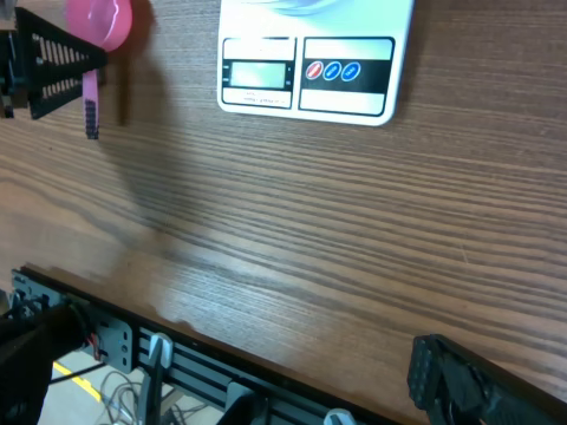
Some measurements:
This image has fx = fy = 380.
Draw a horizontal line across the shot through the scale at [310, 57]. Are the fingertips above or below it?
The fingertips appear below the scale at [310, 57] in the shot.
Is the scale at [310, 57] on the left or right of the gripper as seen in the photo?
Right for the scale at [310, 57].
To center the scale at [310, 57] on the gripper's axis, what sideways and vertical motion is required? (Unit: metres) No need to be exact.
You'd move 0.06 metres right and 0.06 metres up.
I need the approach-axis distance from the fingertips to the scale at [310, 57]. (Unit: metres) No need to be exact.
0.25 metres in the pointing direction.
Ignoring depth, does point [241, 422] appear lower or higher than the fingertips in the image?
Point [241, 422] is lower in the image.
